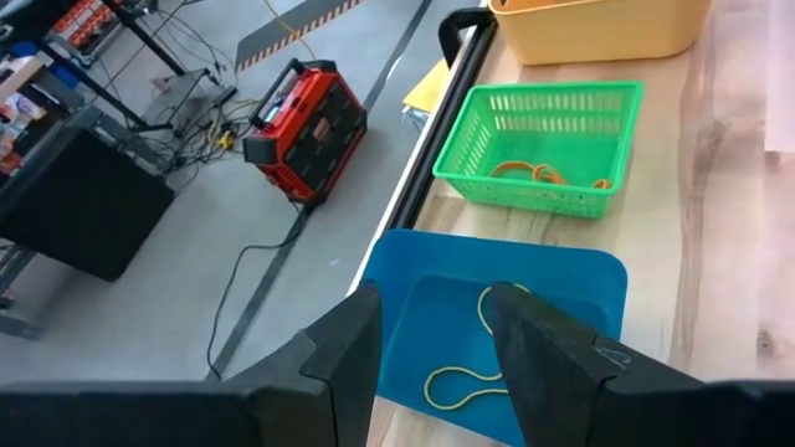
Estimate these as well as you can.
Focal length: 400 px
line length the blue basket @ [431, 271] to the yellow basket @ [559, 31]: 27.2 cm
the green basket @ [555, 124] camera depth: 38.4 cm
object width the green basket @ [555, 124]: 15.1 cm
the blue basket @ [431, 271] distance to camera: 36.1 cm
depth of the yellow basket @ [559, 31]: 39.9 cm
